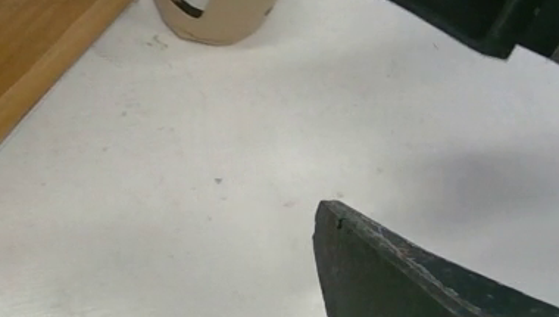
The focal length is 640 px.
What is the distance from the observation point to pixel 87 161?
44.0 cm

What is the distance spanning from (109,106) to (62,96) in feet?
0.119

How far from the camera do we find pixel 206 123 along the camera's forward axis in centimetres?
48.8

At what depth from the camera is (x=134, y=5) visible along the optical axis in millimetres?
517

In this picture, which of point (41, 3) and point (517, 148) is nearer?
point (41, 3)

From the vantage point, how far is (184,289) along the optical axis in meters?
0.424

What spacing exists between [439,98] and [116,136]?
0.921 ft

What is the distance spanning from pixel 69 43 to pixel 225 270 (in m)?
0.205

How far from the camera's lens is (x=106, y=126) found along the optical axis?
0.458m

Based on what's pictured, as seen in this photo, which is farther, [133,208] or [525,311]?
[133,208]

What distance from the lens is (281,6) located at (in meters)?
0.569

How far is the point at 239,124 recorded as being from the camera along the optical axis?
19.58 inches

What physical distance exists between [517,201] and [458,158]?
2.16 inches

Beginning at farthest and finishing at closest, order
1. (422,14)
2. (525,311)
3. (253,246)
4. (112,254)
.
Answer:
1. (253,246)
2. (112,254)
3. (422,14)
4. (525,311)

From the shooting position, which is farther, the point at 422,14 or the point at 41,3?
the point at 41,3

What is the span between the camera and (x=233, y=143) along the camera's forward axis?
488mm

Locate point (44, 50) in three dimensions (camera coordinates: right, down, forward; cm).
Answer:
(-17.6, -8.1, 45.3)

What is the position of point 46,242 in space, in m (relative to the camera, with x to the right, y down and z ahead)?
(-0.154, 0.056, 0.403)

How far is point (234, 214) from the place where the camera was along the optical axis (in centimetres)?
46.2

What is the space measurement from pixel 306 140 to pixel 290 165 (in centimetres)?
2.8

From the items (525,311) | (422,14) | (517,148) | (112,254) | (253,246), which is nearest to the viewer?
(525,311)

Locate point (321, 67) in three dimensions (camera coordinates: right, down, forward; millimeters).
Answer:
(32, -77, 552)

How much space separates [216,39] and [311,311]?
22.2 cm
